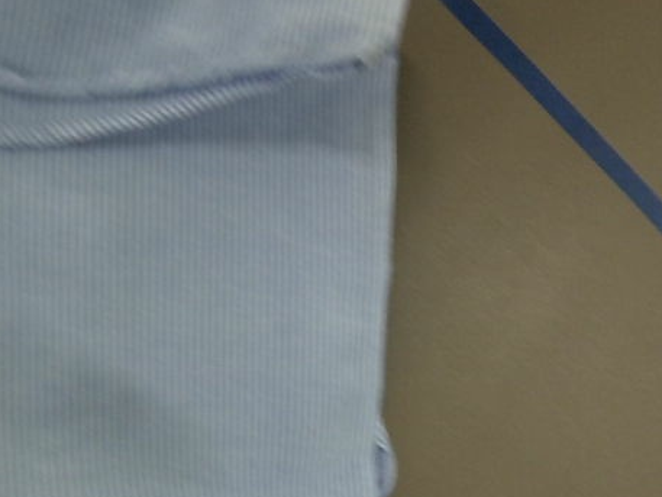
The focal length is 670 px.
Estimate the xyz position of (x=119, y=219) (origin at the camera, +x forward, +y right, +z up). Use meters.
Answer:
(0.240, -0.076, 0.010)

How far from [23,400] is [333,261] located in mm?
124

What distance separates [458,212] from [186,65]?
121mm

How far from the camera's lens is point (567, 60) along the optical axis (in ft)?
0.93

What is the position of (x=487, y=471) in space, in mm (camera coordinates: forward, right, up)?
(282, 66, -95)

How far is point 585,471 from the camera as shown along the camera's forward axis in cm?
29.2

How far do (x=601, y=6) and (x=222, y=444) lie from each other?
236 millimetres

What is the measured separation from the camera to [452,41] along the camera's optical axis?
27.4 centimetres

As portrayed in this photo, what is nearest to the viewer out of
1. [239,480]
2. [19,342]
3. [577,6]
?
[19,342]

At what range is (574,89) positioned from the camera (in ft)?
0.94

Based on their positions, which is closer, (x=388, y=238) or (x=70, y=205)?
(x=70, y=205)

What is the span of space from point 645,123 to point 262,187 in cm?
16.8

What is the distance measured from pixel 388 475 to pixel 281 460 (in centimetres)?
4.6

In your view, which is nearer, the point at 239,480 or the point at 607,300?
the point at 239,480

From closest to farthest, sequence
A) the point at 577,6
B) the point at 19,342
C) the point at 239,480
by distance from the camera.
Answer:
1. the point at 19,342
2. the point at 239,480
3. the point at 577,6

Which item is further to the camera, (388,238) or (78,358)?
(388,238)

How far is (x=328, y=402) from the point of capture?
0.26 metres

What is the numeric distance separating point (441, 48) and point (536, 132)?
0.05 meters

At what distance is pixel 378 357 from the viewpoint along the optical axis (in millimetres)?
267

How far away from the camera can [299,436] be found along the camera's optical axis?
0.852ft

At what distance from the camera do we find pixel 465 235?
277 mm

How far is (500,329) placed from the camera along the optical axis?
28.1 centimetres

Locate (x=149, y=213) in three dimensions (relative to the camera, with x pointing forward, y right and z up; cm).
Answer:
(24.3, -6.6, 1.3)
